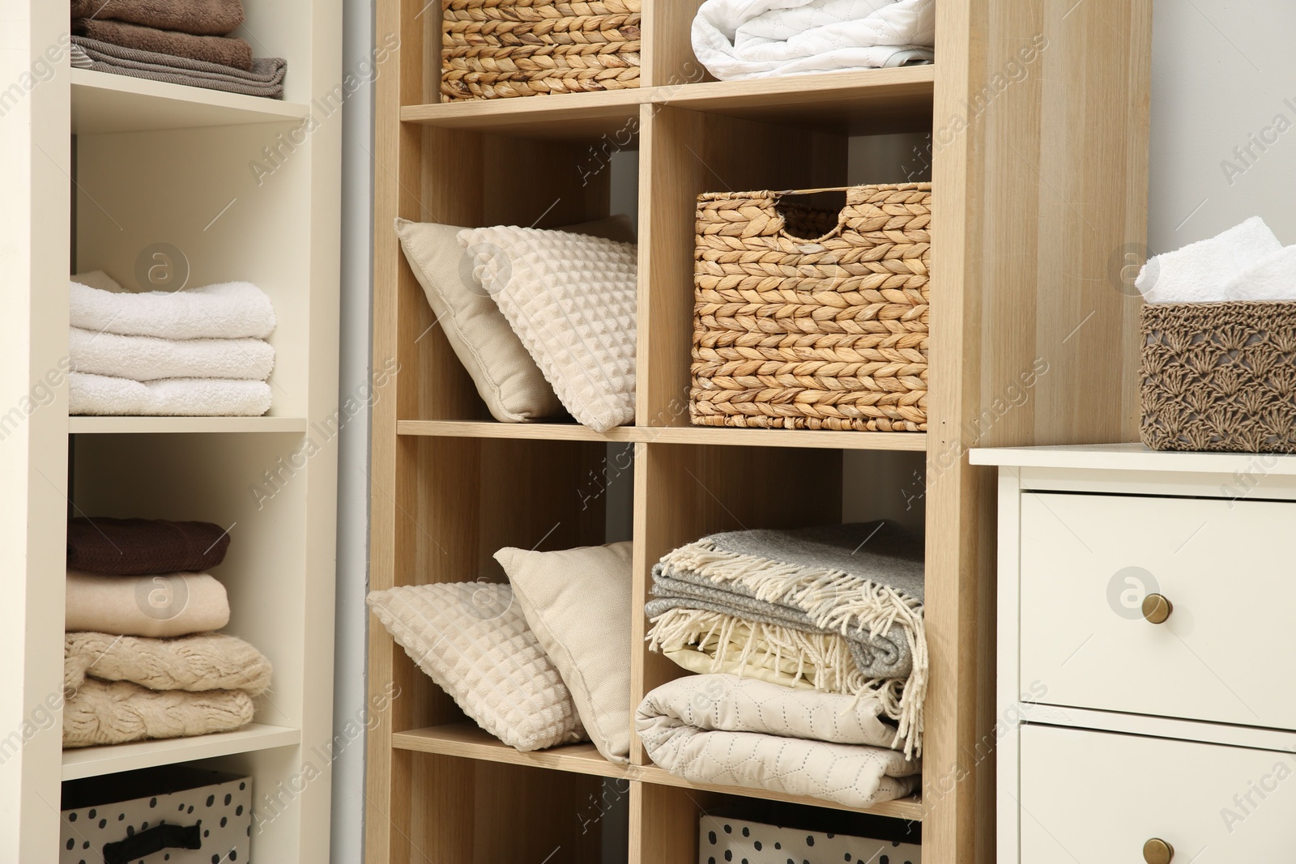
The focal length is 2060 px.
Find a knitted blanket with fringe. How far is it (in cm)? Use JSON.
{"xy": [809, 608], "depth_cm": 212.7}
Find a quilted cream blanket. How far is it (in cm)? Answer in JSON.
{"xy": [775, 740], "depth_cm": 215.8}
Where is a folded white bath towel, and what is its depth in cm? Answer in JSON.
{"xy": [176, 312], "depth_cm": 233.5}
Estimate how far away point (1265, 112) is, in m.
2.42
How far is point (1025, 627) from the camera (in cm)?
208.8
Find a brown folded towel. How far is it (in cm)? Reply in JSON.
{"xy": [168, 41], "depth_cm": 231.5}
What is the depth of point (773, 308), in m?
2.23
